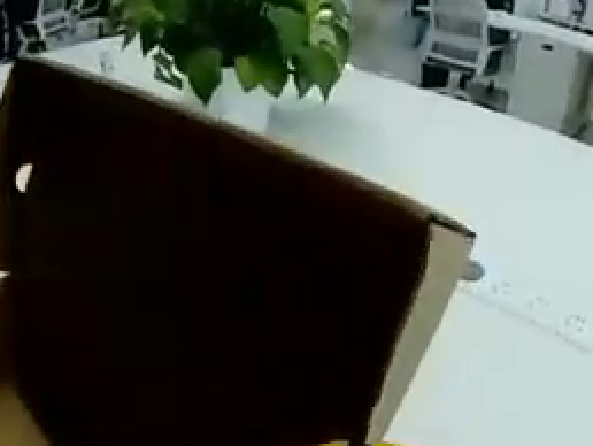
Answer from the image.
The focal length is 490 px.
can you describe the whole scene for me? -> a dark brown, boxy object with a pale edge fills much of the view, held up close to the camera over a white table. a leafy green plant in a white pot sits on the table behind it. further back there's an office area with a light-coloured chair and some furniture.
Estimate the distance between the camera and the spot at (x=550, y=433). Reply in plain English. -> Somewhere near 12.1 inches.
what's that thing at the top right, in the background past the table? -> a light-coloured office chair
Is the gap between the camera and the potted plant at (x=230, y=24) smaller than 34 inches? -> Yes.
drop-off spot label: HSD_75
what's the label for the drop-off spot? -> the drop-off spot is labelled HSD_75.
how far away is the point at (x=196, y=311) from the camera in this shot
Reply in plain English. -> Somewhere near 8.0 inches.
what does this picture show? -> it's a close-up of a dark brown boxy object in front of a white table with a green plant on it, in what looks like an office.
